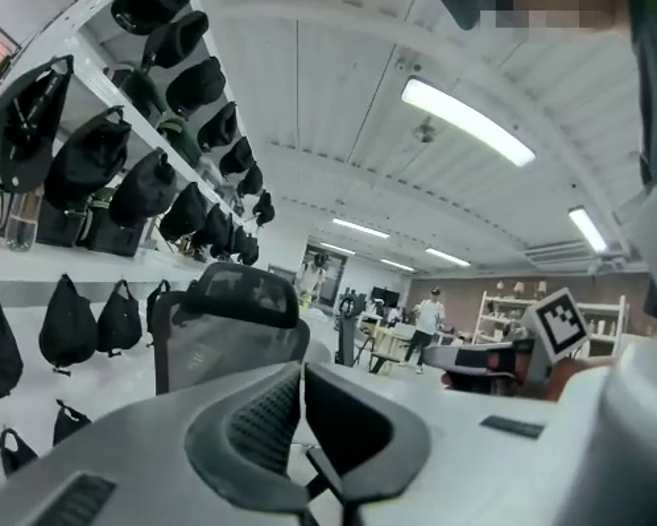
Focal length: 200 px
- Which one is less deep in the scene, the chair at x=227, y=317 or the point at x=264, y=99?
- The chair at x=227, y=317
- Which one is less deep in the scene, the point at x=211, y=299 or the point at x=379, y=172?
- The point at x=211, y=299
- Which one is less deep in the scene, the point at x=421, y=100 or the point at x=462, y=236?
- The point at x=421, y=100
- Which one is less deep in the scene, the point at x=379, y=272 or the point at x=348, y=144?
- The point at x=348, y=144
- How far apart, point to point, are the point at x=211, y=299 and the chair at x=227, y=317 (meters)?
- 0.09 meters
